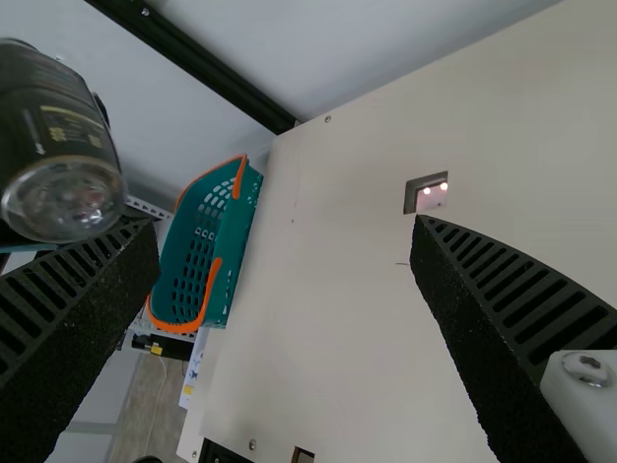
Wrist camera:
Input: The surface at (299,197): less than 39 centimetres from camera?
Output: no
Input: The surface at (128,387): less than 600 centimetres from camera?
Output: yes
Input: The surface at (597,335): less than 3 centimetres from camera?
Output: no
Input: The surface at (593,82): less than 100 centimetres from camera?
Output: yes
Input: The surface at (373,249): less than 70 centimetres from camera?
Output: yes
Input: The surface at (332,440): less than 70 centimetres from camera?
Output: yes
